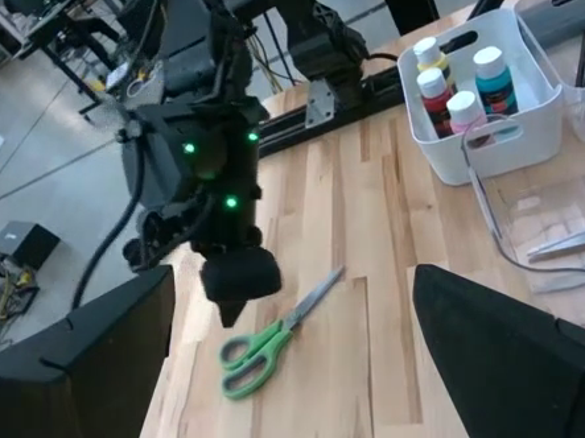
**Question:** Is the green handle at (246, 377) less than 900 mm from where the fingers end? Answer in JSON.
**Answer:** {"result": true}

